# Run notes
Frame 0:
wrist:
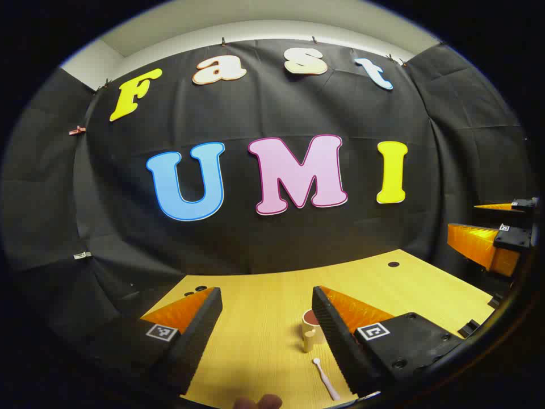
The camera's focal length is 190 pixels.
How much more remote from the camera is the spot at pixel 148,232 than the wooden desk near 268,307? 13.4 cm.
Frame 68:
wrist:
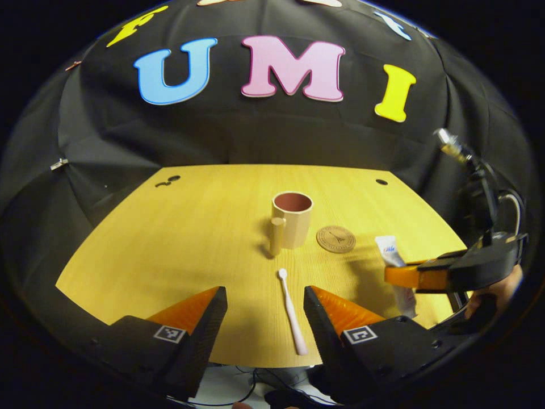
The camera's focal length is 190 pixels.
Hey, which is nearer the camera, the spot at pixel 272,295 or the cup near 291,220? The spot at pixel 272,295.
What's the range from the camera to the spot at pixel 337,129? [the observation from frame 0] 61.3 cm.
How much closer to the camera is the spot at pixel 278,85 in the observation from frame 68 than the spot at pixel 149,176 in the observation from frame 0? 10.0 cm.
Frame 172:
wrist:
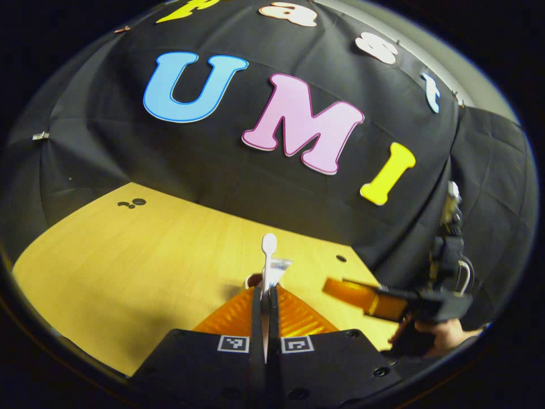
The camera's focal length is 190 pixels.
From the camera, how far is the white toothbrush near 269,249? 16.8 cm.
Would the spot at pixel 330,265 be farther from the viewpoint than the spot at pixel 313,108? Yes.
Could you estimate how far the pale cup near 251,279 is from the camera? 29.5 cm.
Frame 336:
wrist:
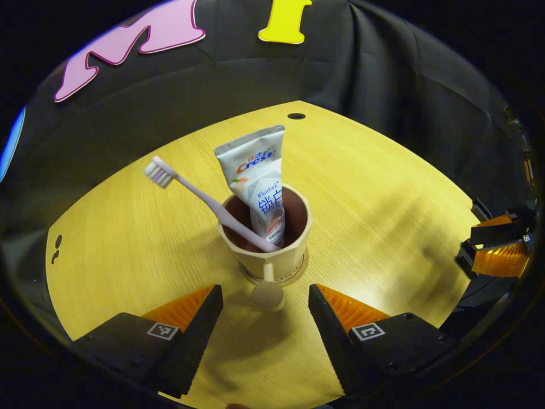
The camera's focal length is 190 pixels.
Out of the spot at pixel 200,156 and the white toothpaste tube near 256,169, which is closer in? The white toothpaste tube near 256,169.
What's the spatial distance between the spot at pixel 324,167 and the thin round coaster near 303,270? 22.7 cm.
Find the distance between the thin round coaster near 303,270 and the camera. 21.4 cm.
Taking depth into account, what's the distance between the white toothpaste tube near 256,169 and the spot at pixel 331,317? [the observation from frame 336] 11.9 cm.
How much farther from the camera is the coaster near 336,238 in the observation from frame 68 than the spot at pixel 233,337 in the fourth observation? 22.9 cm.
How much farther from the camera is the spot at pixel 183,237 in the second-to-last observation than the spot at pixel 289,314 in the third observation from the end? 24.5 cm.
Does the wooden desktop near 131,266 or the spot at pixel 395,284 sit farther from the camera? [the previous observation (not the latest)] The spot at pixel 395,284.
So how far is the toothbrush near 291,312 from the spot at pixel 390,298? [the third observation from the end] 19.6 cm.
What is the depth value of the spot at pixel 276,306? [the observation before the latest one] 10.2 cm.
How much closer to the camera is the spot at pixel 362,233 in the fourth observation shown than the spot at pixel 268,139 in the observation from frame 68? 41.1 cm.
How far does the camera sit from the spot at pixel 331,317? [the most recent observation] 8.4 cm.
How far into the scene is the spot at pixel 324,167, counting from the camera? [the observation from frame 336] 34.0 cm.
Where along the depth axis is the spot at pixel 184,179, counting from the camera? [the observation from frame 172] 61.1 cm.
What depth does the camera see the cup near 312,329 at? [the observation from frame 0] 29.2 cm.
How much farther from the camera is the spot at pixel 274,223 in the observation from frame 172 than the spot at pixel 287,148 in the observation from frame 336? 34.9 cm.
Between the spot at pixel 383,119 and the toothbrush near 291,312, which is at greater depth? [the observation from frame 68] The spot at pixel 383,119.
